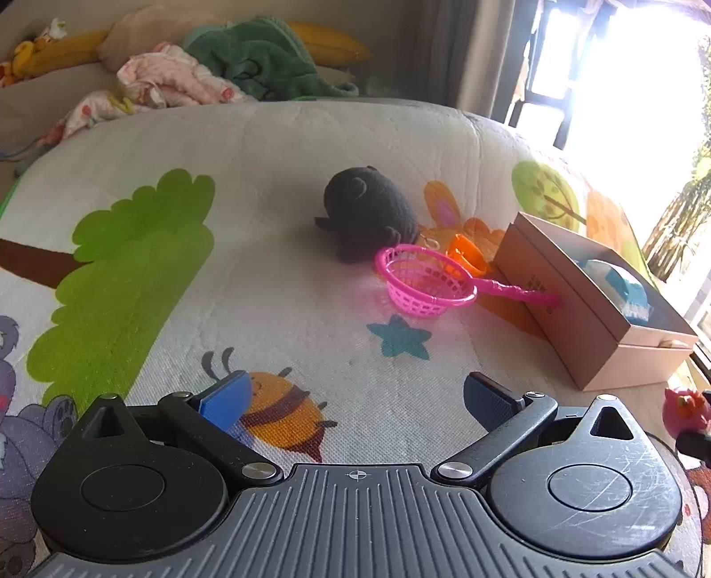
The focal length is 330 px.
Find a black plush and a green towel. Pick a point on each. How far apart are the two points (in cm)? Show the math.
Black plush: at (368, 211), depth ≈ 26.0 cm
Green towel: at (262, 58), depth ≈ 66.7 cm
Difference across the image ≈ 58.7 cm
Depth difference = 66.7 - 26.0 = 40.7 cm
Straight-line distance = √(difference across the image² + depth difference²) = √(58.7² + 40.7²) = 71.4 cm
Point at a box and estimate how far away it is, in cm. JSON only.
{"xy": [591, 338], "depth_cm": 21.1}
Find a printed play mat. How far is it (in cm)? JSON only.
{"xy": [222, 288], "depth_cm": 22.0}
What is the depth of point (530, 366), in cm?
22.7
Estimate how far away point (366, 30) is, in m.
0.84
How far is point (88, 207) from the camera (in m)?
0.24
